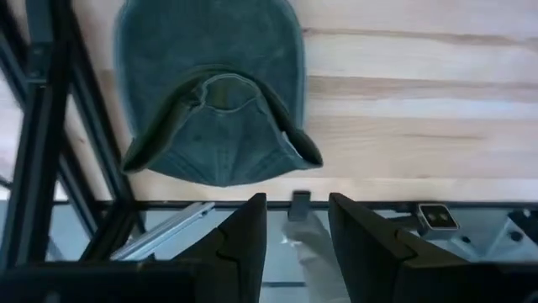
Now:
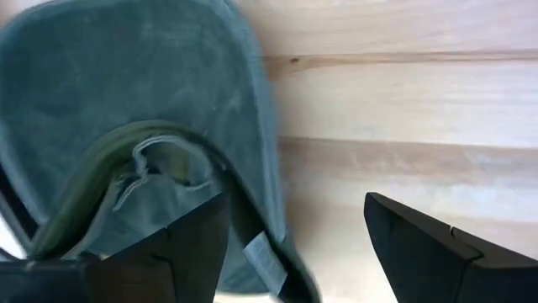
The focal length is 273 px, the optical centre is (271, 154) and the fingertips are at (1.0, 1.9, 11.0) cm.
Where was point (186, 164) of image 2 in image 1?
[226, 95]
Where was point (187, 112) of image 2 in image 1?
[239, 59]
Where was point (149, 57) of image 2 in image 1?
[216, 24]
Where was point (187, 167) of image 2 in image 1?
[227, 97]
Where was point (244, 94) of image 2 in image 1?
[287, 49]
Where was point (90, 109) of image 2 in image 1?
[170, 57]
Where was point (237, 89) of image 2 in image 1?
[282, 46]
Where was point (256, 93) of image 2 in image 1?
[299, 49]
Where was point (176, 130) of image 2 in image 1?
[228, 71]
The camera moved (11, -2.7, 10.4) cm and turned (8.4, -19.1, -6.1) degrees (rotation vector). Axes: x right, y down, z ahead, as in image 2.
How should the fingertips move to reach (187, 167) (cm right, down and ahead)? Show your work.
Same point in image 1: (227, 97)
Lens distortion: small
Corrected for the turn = (227, 97) rotated by (-8.4, 19.1, 6.1) degrees = (323, 138)
Parallax in x = 323 - 187 = 136 px
Pixels from centre = 323 - 271 = 52 px
Depth = (focal length × move right - pixels from centre × move ahead) / parallax = (273 × 11 - 52 × 10.4) / 136 = (3003 - 540.8) / 136 = 2462.2 / 136 = 18.1 cm
Right of the camera = (x - centre x) × depth / focal length = (187 - 271) × 18.1 / 273 = -5.6 cm
Down from the camera = (y - centre y) × depth / focal length = (167 - 154) × 18.1 / 273 = 0.9 cm
From the fingertips = (right, down, depth) - fingertips = (-5.6, 0.9, 18.1) - (1.0, 1.9, 11.0) = (-6.6, -1.0, 7.1) cm
Between the fingers? no
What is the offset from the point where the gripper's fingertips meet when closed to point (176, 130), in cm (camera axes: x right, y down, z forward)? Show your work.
Same point in image 1: (228, 71)
Lens distortion: small
Corrected for the turn = (228, 71) rotated by (-8.4, 19.1, 6.1) degrees = (327, 114)
Parallax in x = 327 - 176 = 151 px
Pixels from centre = 327 - 271 = 56 px
Depth = (focal length × move right - pixels from centre × move ahead) / parallax = (273 × 11 - 56 × 10.4) / 151 = (3003 - 582.4) / 151 = 2420.6 / 151 = 16.0 cm
Right of the camera = (x - centre x) × depth / focal length = (176 - 271) × 16.0 / 273 = -5.6 cm
Down from the camera = (y - centre y) × depth / focal length = (130 - 154) × 16.0 / 273 = -1.4 cm
From the fingertips = (right, down, depth) - fingertips = (-5.6, -1.4, 16.0) - (1.0, 1.9, 11.0) = (-6.6, -3.3, 5.0) cm
Between the fingers? no
